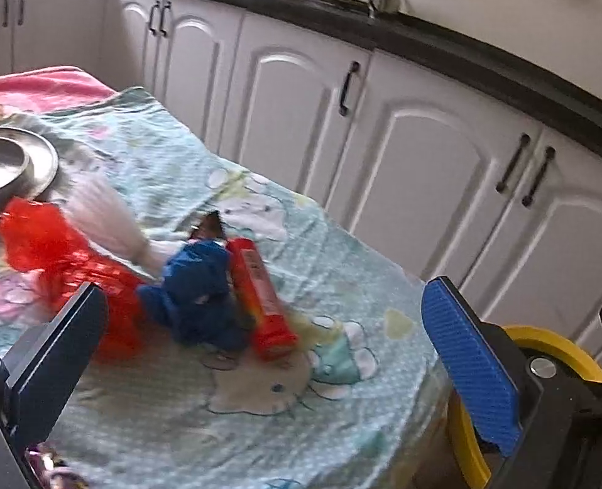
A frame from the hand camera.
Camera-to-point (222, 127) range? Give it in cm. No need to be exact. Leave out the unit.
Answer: 111
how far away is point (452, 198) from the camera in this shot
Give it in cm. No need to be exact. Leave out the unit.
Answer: 78
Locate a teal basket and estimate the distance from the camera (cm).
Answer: no teal basket in view
